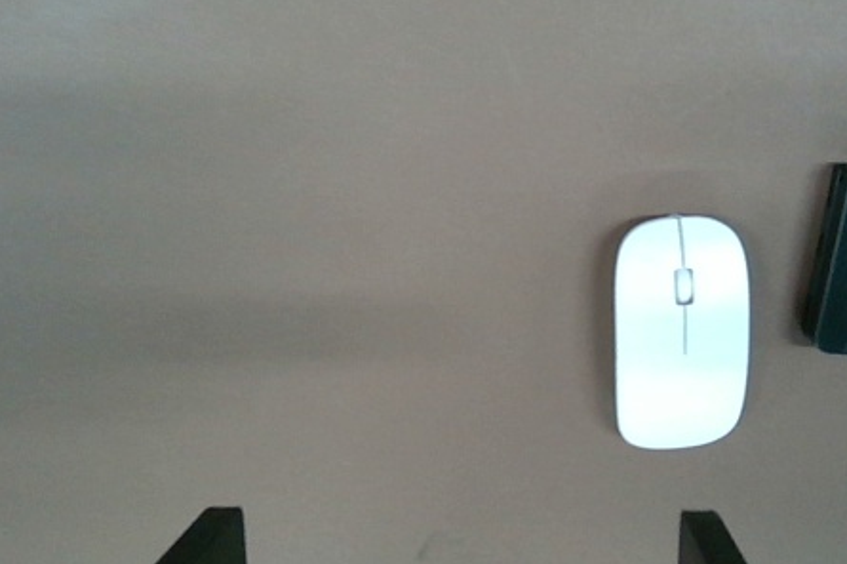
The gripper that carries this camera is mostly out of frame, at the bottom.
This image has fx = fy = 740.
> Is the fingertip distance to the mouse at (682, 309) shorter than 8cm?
no
